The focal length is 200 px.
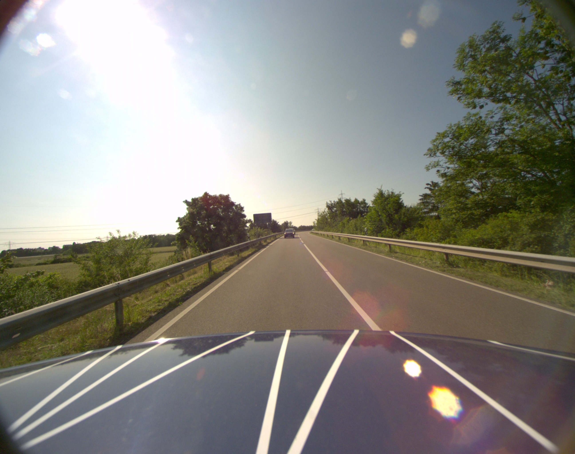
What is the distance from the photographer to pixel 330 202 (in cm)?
4143

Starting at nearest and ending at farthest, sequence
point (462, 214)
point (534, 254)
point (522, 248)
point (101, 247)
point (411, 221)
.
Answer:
point (534, 254)
point (522, 248)
point (101, 247)
point (411, 221)
point (462, 214)

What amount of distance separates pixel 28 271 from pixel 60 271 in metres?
10.5

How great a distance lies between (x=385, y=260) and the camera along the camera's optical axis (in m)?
9.51

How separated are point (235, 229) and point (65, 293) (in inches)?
577

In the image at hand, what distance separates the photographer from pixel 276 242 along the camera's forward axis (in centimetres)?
2382

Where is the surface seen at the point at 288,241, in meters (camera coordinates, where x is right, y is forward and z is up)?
(0.03, 23.78, -1.50)

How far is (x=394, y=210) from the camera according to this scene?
53.7 feet

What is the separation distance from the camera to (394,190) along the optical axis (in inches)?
1927

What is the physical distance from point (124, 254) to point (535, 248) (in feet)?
55.0

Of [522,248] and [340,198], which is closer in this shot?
[522,248]

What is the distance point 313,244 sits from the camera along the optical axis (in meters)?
18.9

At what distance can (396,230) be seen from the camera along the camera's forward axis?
15750 mm

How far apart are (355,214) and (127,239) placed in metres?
32.7

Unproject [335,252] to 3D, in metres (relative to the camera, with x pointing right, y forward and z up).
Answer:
(2.99, 12.87, -1.48)

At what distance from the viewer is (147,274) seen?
9.21 meters

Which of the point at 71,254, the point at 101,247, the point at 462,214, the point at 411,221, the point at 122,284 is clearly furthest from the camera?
the point at 71,254

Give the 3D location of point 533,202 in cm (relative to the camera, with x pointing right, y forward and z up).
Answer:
(1042, 860, 115)

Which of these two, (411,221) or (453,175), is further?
(411,221)

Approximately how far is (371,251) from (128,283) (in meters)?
12.4

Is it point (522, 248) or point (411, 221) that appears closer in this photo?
point (522, 248)

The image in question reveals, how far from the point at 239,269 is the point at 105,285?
15.9 feet

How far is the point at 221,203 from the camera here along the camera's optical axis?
2104 cm
